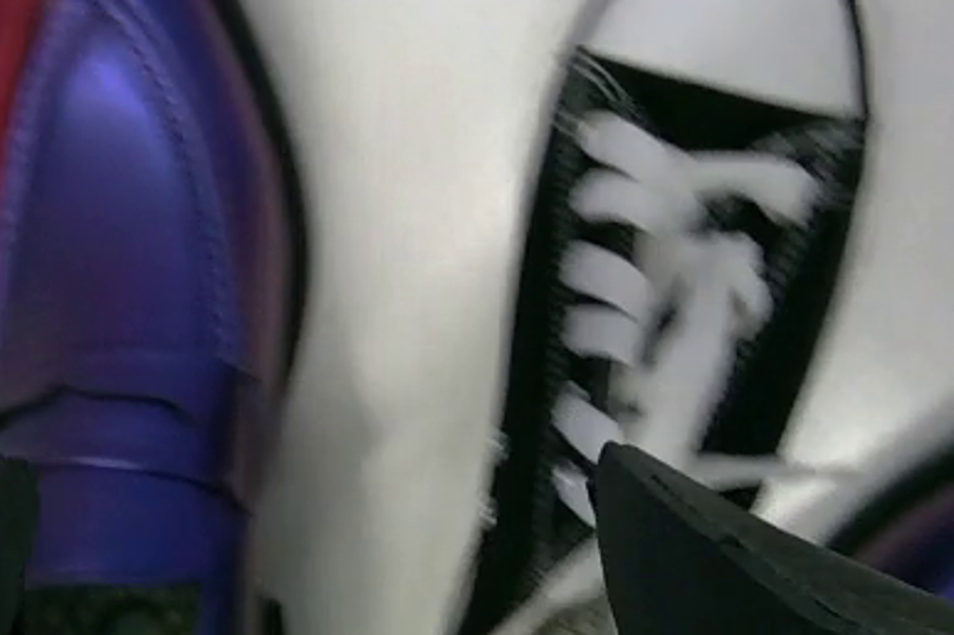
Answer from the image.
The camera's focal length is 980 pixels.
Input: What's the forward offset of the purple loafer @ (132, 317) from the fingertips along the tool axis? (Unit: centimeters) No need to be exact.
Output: 8
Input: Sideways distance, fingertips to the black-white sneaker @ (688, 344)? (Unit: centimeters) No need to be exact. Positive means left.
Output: -8
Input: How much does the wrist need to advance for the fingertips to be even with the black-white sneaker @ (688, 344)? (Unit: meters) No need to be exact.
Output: 0.05
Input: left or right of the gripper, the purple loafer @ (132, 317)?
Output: left
